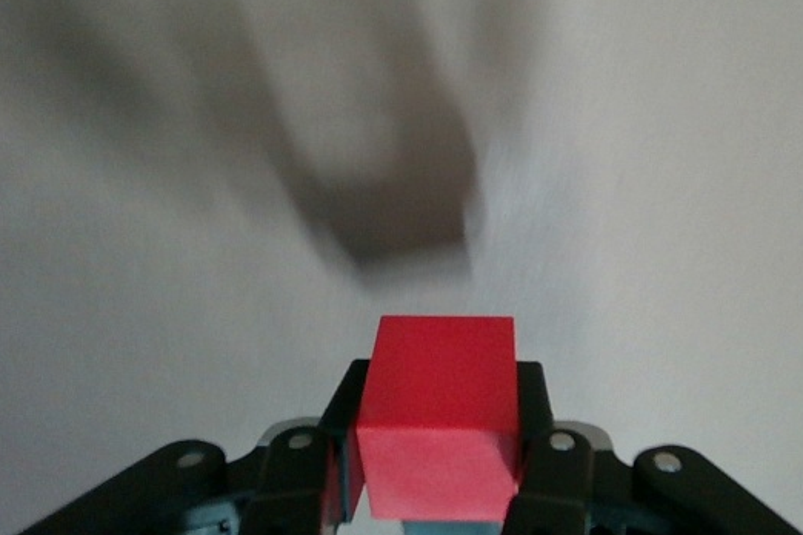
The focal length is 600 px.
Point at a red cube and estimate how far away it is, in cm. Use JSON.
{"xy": [439, 412], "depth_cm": 12.4}
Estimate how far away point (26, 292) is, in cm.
17.4
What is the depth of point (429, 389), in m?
0.13
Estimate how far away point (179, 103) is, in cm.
15.5
